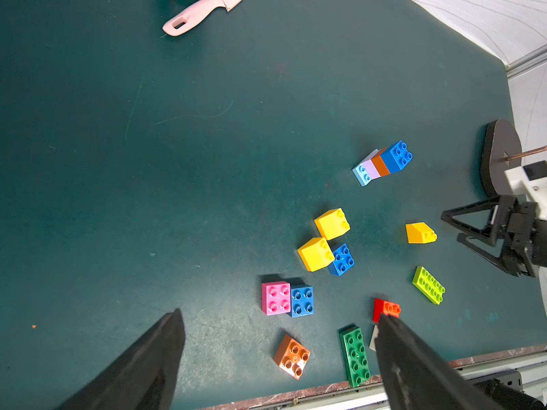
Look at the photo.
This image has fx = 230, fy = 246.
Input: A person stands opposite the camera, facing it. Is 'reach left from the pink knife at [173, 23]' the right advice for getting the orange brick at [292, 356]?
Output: Yes.
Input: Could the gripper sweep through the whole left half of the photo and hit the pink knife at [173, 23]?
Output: Yes.
